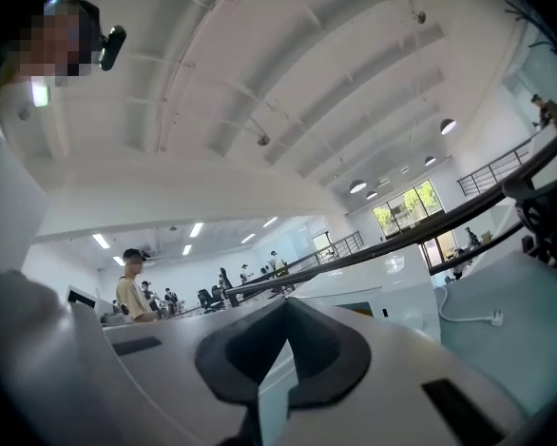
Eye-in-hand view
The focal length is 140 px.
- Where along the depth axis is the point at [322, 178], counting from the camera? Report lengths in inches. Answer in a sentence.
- Relative to the camera, the point at [322, 178] sits at a depth of 202.0 inches.
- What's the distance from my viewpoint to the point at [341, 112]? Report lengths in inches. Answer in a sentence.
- The z-distance from the camera to the point at [341, 112] is 109.0 inches.
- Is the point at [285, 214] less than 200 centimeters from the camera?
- no
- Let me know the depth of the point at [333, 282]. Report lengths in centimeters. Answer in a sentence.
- The distance between the lens and the point at [333, 282] is 41.0 centimeters.
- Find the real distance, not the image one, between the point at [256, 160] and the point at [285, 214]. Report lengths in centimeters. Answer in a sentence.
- Measured point to point, the point at [256, 160] and the point at [285, 214] are 160.1 centimeters apart.
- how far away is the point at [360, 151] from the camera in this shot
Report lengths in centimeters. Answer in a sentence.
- The point at [360, 151] has a depth from the camera of 405.9 centimeters.
